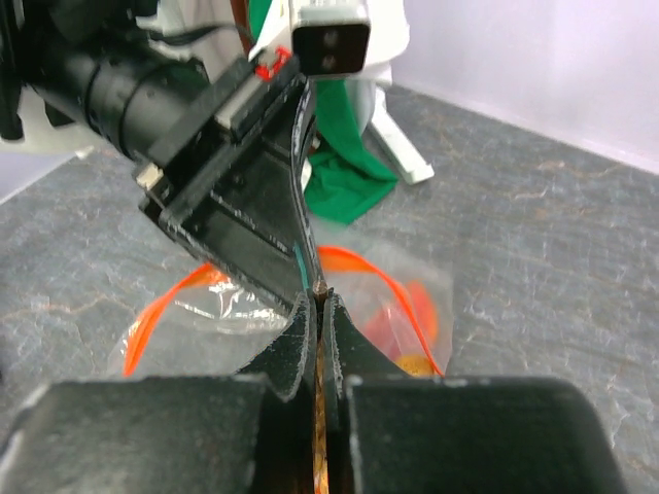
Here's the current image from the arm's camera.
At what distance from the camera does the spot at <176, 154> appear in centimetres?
~16.9 cm
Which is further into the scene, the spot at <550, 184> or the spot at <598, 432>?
the spot at <550, 184>
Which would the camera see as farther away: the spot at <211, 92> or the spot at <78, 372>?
the spot at <78, 372>
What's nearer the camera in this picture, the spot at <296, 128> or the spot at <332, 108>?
the spot at <296, 128>
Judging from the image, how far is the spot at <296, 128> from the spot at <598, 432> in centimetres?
~17.9 cm
